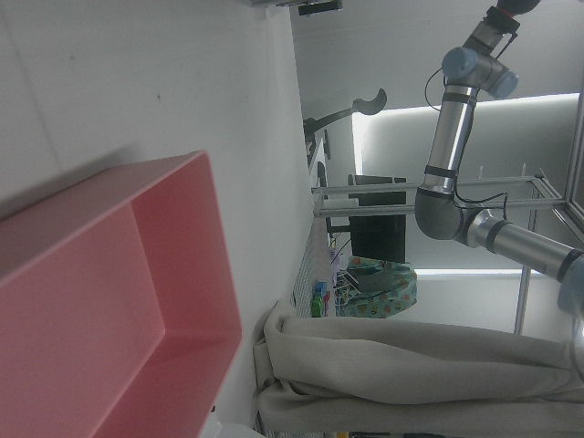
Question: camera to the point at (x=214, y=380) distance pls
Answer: 0.442 m

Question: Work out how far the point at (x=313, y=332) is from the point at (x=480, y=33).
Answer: 0.880 m

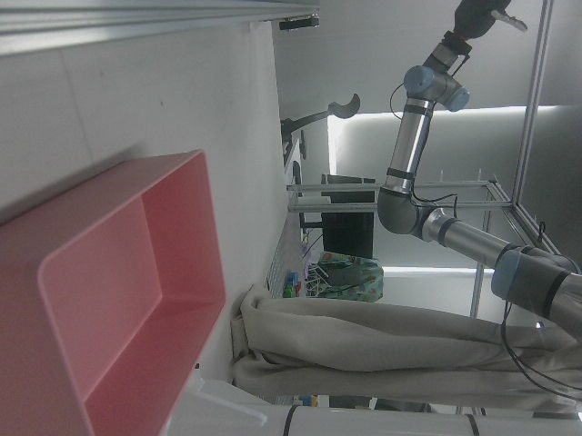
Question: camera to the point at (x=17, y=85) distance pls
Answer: 0.373 m

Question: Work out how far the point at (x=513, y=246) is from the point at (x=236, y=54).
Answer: 0.867 m

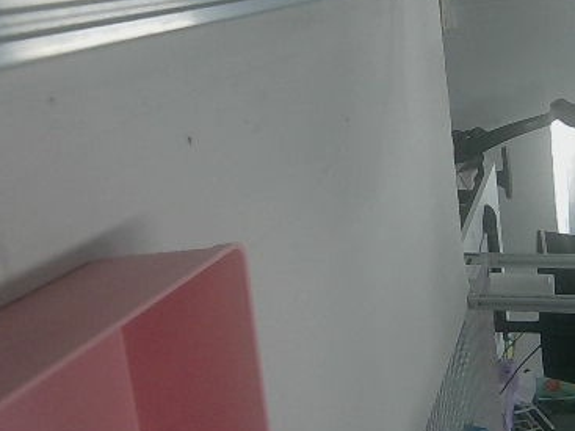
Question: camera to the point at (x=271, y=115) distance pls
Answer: 0.735 m

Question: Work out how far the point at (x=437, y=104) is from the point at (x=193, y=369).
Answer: 1.024 m

